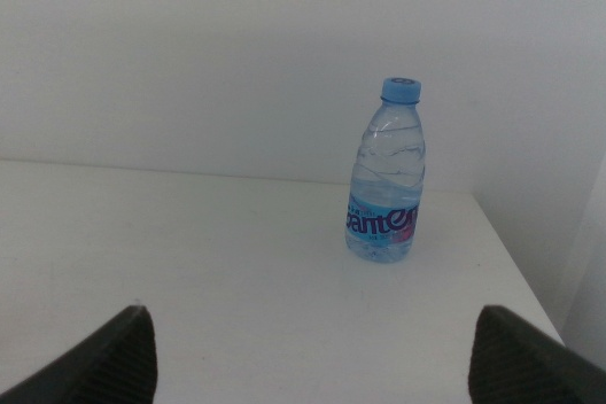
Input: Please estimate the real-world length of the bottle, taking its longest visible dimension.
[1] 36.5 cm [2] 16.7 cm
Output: [2]
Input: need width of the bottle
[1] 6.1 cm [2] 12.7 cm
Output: [1]
